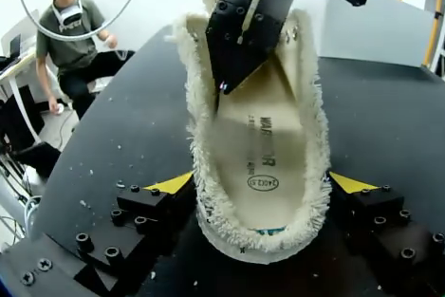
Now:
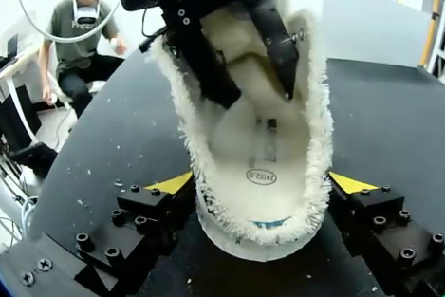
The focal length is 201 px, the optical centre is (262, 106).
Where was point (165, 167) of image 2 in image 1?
[165, 168]
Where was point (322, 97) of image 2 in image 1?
moved
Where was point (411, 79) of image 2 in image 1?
[414, 78]
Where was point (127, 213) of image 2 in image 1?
on the gripper
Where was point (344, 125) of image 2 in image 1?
[348, 125]
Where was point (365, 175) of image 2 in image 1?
[367, 174]
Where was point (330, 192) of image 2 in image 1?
[331, 193]
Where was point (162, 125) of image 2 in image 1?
[161, 125]
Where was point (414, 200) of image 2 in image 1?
[415, 200]
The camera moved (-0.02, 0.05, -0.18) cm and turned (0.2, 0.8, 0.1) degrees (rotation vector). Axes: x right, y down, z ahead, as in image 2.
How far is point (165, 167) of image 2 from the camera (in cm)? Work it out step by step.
In image 1: (165, 168)
Lens distortion: too large to triangulate
Depth by eye ≈ 13.6 cm
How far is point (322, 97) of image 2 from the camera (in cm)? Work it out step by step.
In image 1: it moved, so can't triangulate
Depth by eye ≈ 10.1 cm
